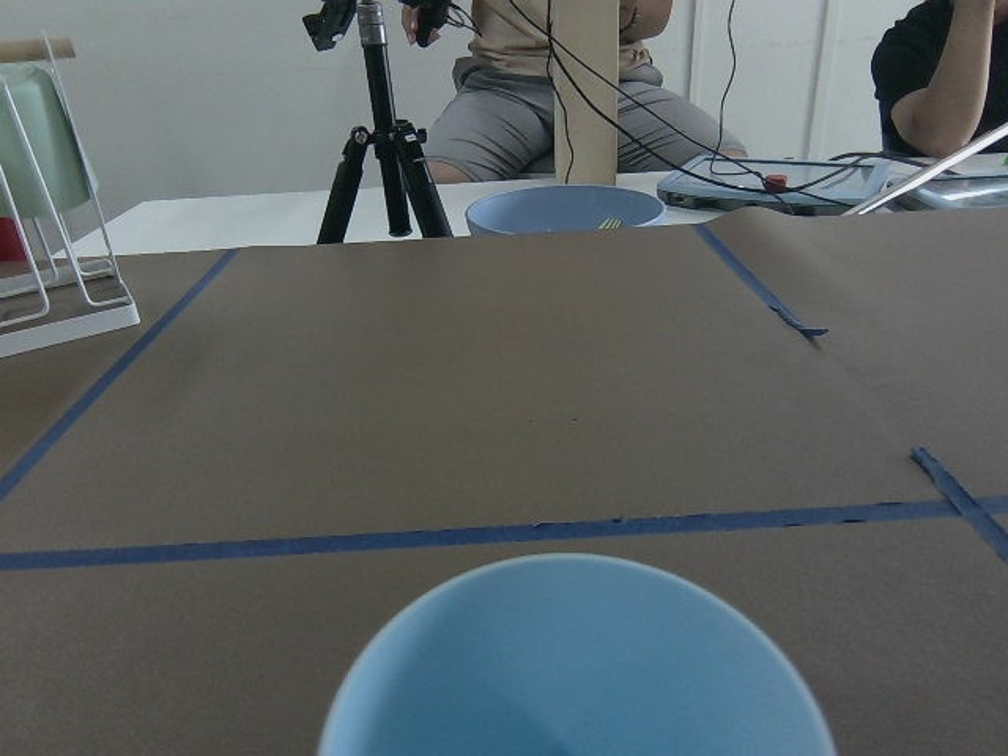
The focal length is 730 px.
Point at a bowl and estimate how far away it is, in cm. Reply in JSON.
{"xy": [555, 208], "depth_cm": 80.3}
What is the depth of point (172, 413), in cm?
38.3
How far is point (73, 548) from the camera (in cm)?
29.0
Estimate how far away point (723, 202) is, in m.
1.04
